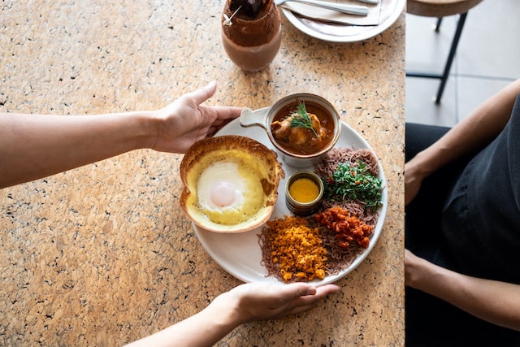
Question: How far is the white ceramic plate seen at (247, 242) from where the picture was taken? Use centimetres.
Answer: 103.4 centimetres from the camera.

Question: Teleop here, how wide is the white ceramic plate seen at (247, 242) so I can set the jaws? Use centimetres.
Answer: Just about 26.9 centimetres.

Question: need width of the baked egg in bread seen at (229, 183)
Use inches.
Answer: Approximately 5.6 inches.

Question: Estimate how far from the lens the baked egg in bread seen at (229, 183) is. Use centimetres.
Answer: It's roughly 106.2 centimetres from the lens.

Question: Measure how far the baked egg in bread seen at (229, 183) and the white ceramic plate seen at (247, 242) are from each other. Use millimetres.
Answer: About 92 millimetres, straight-line.

